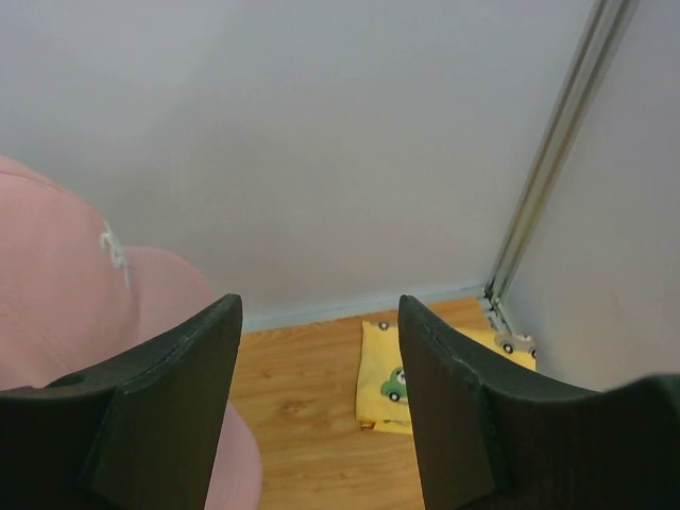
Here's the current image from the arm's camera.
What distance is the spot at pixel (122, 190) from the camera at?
Around 20.7 inches.
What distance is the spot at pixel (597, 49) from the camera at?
Around 18.5 inches.
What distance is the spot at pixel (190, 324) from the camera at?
Around 4.5 inches.
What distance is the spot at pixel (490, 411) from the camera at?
Around 2.5 inches.
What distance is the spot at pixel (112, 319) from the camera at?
Around 7.8 inches.
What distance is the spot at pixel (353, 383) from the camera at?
Around 26.4 inches.
